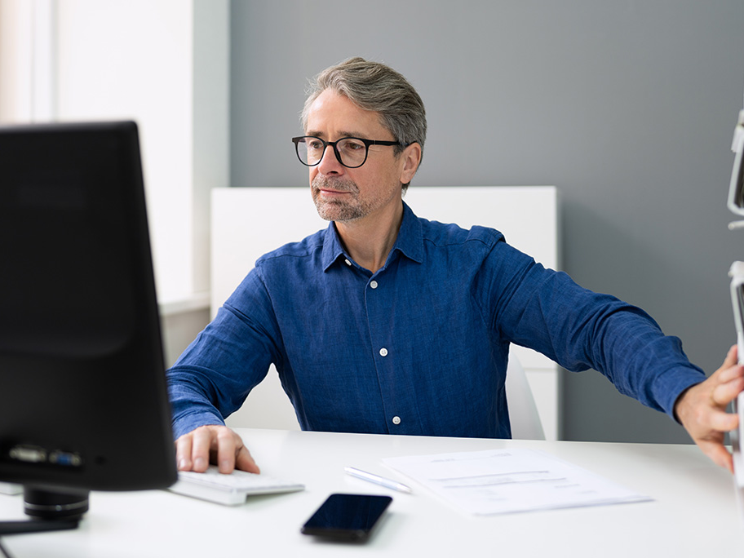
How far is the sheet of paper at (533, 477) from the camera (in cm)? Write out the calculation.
Edges: (383, 460), (650, 499)
True span across the view ≈ 38.2 cm
Apparent span = sqrt((650 - 383)^2 + (499 - 460)^2) = 270 px
Focal length ≈ 740 px
Distance = focal length * true span / apparent span = 740 * 38.2 / 270 = 104.7 cm
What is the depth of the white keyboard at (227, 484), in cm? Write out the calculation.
Edges: (179, 472), (297, 491)
True span across the view ≈ 16.0 cm
Apparent span = sqrt((297 - 179)^2 + (491 - 472)^2) = 120 px
Distance = focal length * true span / apparent span = 740 * 16.0 / 120 = 98.7 cm
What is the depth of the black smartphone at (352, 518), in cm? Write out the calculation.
Edges: (301, 532), (391, 498)
True span across the view ≈ 11.6 cm
Apparent span = sqrt((391 - 301)^2 + (532 - 498)^2) = 96 px
Distance = focal length * true span / apparent span = 740 * 11.6 / 96 = 89.4 cm
